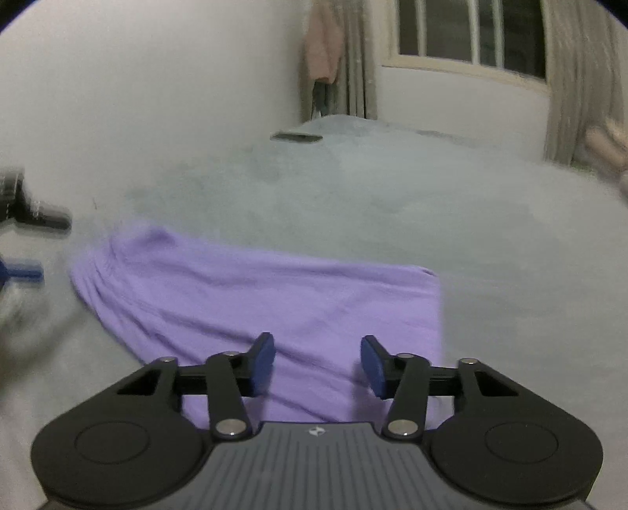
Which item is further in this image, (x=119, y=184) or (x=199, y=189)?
(x=119, y=184)

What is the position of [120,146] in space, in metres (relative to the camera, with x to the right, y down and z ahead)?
(-0.873, -0.563, 1.012)

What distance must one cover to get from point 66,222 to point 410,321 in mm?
302

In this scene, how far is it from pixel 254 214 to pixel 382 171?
0.32 metres

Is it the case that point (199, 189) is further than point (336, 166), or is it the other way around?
point (336, 166)

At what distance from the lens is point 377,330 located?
0.684 feet

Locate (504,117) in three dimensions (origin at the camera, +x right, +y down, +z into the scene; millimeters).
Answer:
(1506, -1227, 1724)

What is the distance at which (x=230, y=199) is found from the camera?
1.514 feet

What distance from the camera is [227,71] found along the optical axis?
140.7cm

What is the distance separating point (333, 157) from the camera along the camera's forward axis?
689 millimetres

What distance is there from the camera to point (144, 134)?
3.607ft

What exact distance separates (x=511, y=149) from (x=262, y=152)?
2150mm

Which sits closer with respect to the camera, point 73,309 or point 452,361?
point 452,361

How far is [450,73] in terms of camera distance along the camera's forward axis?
1750 millimetres

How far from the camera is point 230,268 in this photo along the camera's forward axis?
268mm

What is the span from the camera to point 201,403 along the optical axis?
146 mm

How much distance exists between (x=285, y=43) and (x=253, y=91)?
619 millimetres
